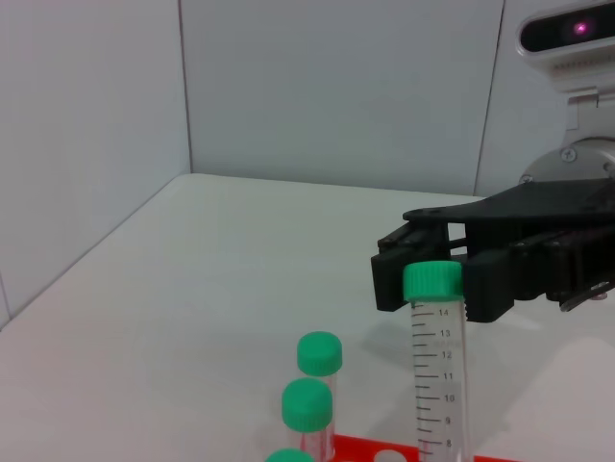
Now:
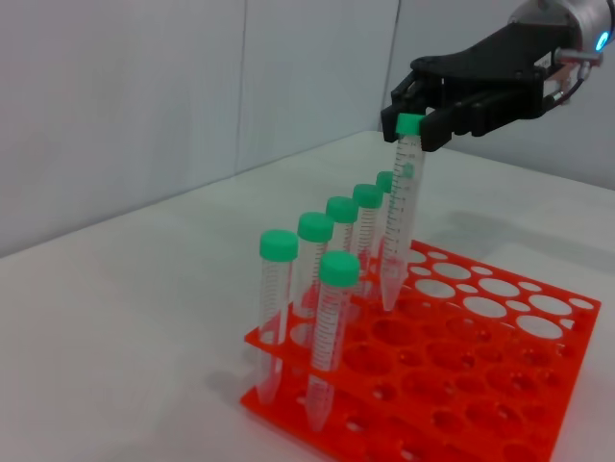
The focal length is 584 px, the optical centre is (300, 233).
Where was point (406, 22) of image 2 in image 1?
[195, 35]
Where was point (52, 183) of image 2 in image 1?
out of view
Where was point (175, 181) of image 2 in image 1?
out of view
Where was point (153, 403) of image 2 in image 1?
out of view
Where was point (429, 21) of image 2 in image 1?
[223, 31]
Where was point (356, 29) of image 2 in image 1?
[136, 58]
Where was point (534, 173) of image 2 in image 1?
[388, 195]
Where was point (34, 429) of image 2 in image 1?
out of view
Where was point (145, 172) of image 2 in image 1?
out of view
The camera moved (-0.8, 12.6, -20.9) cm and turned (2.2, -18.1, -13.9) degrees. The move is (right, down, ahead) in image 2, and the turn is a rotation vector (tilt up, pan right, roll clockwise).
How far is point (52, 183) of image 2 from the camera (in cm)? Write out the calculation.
In image 1: out of view, so can't triangulate
Depth by eye ~ 52.6 cm
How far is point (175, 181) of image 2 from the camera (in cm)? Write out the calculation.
In image 1: out of view, so can't triangulate
Depth by eye ~ 65.7 cm
